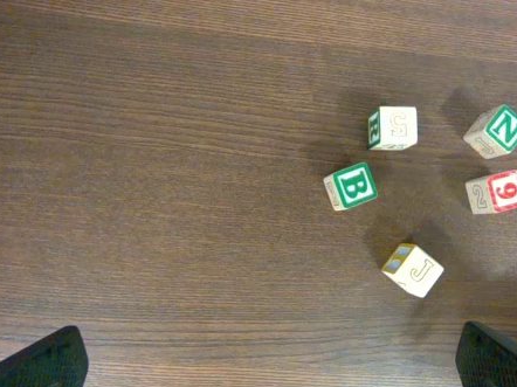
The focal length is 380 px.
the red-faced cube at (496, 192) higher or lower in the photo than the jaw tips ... higher
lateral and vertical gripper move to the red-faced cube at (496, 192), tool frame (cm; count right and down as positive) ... [18, 5]
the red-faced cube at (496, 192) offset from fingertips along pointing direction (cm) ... 21
